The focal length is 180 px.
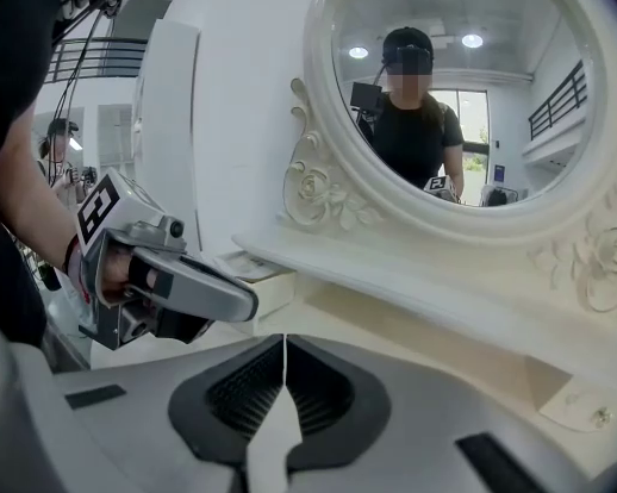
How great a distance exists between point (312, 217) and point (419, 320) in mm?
272

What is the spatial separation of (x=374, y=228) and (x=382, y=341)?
0.574ft

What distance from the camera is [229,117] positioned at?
51.1 centimetres

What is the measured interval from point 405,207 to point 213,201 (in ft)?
2.382

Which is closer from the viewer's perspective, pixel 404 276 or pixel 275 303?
pixel 404 276

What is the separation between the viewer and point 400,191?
243 millimetres

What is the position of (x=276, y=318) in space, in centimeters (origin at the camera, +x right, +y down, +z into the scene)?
(-4.7, 11.2, 26.5)

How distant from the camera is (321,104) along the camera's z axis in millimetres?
272

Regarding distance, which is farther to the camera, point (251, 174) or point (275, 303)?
point (251, 174)

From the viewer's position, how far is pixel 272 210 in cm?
49.1

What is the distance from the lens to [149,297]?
10.2cm

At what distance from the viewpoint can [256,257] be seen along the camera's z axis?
1.112ft

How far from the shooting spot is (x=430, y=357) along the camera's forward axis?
0.656 ft

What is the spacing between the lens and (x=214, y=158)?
2.049 ft

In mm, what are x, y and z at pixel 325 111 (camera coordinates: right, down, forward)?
(35, -236, 272)

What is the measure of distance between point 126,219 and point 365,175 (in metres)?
0.304

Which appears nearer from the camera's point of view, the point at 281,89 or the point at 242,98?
the point at 281,89
